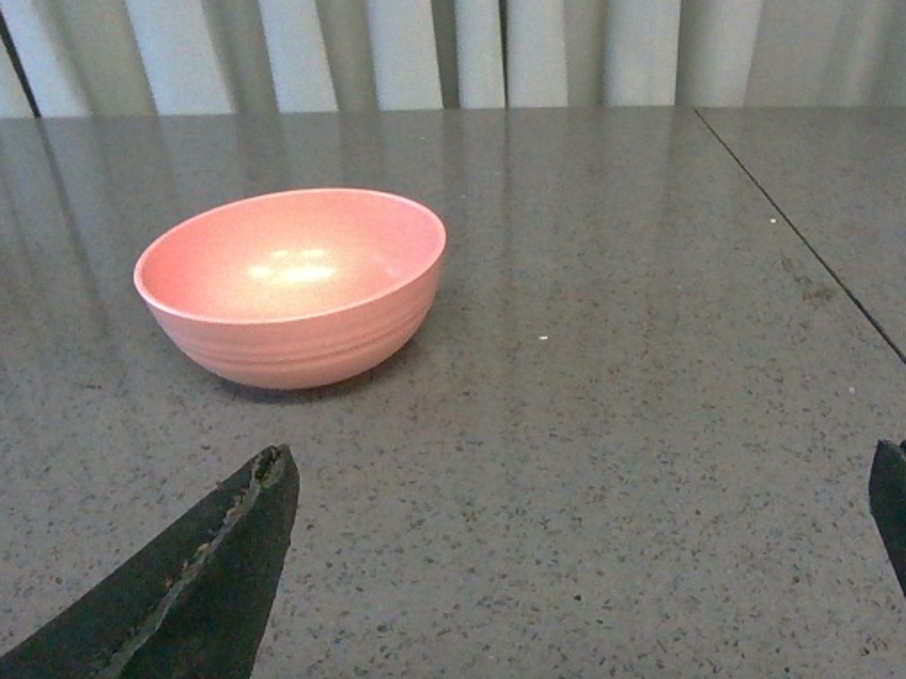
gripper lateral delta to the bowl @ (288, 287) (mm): left 127
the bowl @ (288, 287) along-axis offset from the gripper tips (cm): 26.1
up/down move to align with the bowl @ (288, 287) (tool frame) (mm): down 117
